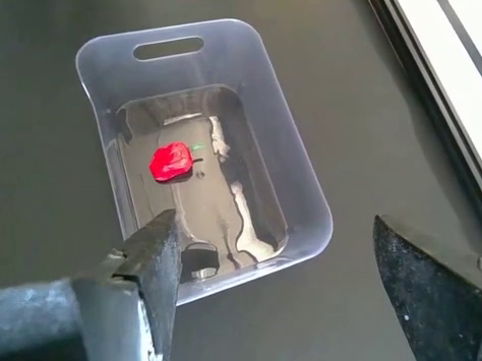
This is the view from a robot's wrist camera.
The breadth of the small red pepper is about 2.7 cm.
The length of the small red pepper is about 4.0 cm.
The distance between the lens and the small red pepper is 28.2 cm.
